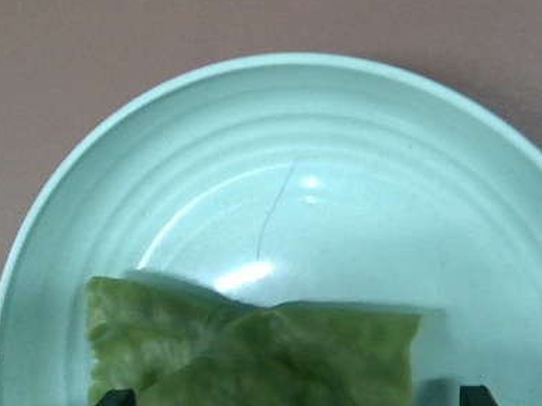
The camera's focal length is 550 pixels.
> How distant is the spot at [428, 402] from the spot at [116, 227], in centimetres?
11cm.
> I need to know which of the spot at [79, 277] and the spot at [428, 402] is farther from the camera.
The spot at [79, 277].
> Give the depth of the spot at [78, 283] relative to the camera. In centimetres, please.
19cm.
